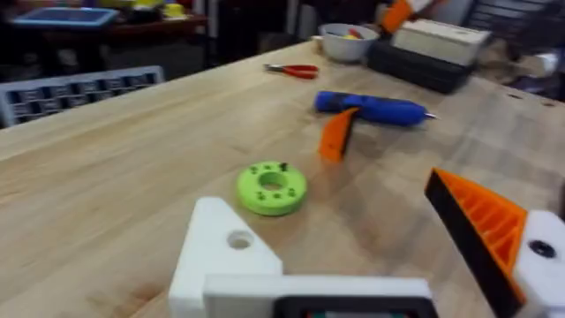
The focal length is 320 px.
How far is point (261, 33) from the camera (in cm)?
249.4
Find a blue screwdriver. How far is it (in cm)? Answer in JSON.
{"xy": [393, 111], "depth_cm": 57.9}
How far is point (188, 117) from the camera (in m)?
0.568
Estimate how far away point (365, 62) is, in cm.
87.2
